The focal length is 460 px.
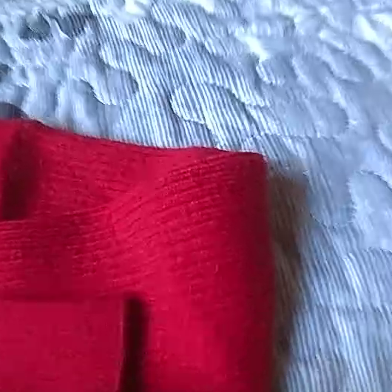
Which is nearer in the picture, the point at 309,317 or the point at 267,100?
the point at 309,317

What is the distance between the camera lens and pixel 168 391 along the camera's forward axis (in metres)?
0.117

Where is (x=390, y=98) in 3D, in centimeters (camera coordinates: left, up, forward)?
(-8.3, 4.5, 17.9)

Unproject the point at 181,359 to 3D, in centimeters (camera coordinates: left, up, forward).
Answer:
(0.3, -4.4, 11.9)

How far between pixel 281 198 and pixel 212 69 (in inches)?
2.64

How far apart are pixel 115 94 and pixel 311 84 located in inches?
3.20

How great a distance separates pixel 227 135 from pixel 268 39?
0.199 ft

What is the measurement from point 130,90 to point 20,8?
9.9cm

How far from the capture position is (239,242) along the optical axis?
0.130m

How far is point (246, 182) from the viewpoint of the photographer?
0.138 m

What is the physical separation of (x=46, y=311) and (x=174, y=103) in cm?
9.8

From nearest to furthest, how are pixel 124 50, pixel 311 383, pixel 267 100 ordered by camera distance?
pixel 311 383, pixel 267 100, pixel 124 50

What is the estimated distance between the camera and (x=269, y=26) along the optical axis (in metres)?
0.205

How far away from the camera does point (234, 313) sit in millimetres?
122

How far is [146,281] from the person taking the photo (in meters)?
0.131

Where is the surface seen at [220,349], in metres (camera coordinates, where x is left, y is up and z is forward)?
(-0.007, -0.040, 0.117)

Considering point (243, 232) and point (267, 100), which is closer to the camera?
point (243, 232)

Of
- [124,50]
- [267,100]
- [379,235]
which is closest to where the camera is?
[379,235]

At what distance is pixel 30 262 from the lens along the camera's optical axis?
0.450ft

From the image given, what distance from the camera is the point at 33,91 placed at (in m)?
0.195

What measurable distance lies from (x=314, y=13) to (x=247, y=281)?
0.149m

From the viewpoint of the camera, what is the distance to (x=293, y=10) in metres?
0.211

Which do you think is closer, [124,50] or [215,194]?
[215,194]
